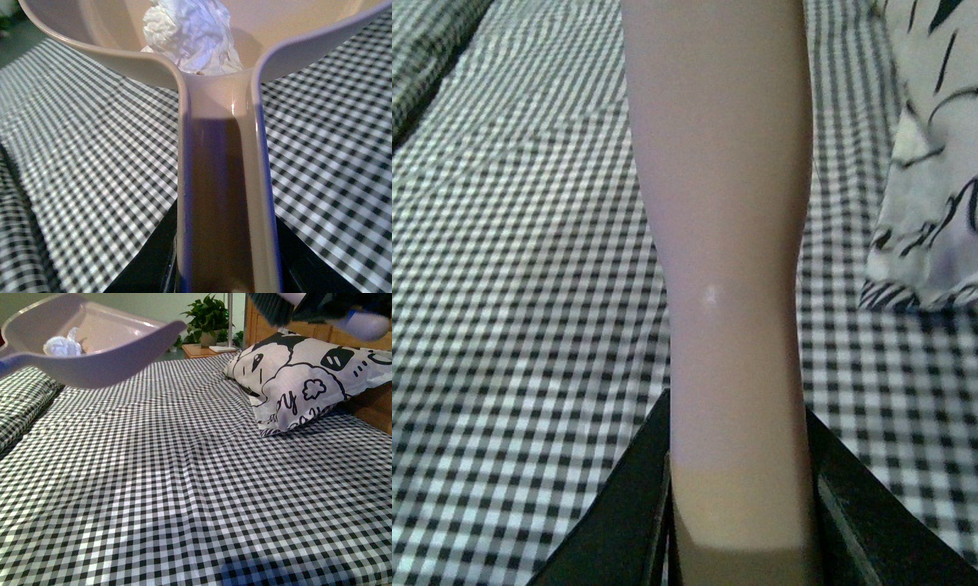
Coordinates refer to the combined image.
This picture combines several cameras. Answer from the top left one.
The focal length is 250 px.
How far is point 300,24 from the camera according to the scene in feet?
0.53

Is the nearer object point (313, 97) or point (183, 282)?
point (183, 282)

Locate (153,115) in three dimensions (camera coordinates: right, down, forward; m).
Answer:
(-0.093, -0.077, 0.544)

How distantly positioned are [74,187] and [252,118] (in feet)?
1.60

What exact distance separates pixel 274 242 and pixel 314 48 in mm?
74

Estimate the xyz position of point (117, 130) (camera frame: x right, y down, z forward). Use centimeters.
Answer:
(-17.7, -4.2, 54.8)

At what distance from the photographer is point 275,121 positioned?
0.43 m

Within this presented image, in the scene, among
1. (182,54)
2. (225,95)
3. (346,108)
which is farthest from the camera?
(346,108)

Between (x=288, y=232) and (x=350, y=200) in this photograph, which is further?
(x=350, y=200)

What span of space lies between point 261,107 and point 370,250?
29.8 cm

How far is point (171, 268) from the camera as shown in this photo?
0.07 meters

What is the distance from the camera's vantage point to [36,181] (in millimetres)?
527

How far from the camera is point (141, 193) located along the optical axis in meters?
0.42

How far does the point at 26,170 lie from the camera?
1.844 feet

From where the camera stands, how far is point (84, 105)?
65.2 cm

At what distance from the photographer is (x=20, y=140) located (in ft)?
2.11
